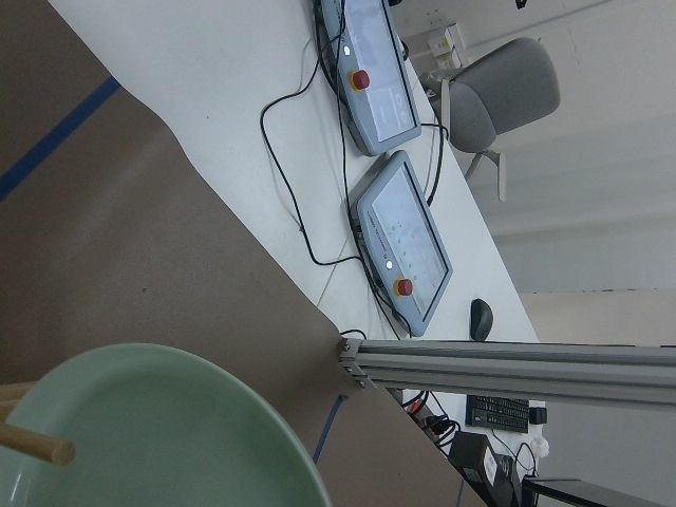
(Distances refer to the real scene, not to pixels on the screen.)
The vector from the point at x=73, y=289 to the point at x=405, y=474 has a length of 0.52 metres.
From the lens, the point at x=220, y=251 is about 0.45 metres away.
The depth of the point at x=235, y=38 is 0.63 metres.
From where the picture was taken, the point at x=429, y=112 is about 1.10 metres away.
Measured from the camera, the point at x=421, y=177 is 1.03 metres away.
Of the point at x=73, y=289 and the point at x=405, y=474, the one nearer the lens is the point at x=73, y=289.
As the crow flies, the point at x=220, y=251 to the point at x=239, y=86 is 0.28 metres.
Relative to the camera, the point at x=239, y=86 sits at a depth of 0.63 metres.
